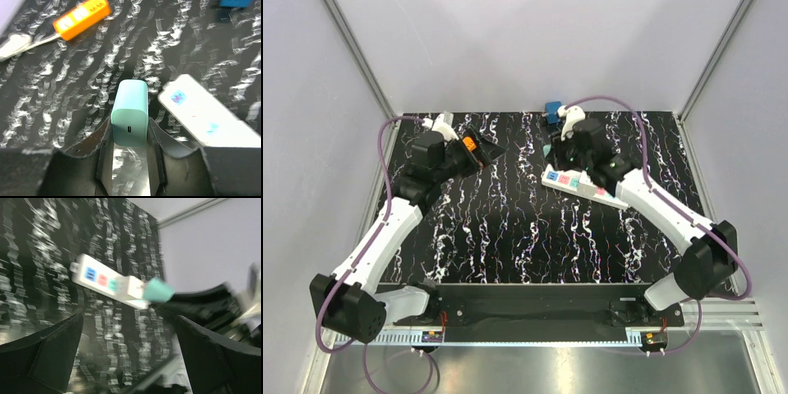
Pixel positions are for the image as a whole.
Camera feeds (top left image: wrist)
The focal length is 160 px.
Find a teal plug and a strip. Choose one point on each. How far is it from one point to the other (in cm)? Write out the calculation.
Teal plug: at (129, 119), depth ≈ 11.7 cm
Strip: at (208, 119), depth ≈ 32.3 cm
Offset across the image ≈ 15.9 cm
Depth offset = 32.3 − 11.7 = 20.6 cm
Total distance = √(offset across the image² + depth offset²) = √(15.9² + 20.6²) = 26.0 cm
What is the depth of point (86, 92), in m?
0.418
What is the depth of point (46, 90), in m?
0.442
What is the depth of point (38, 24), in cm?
49.8
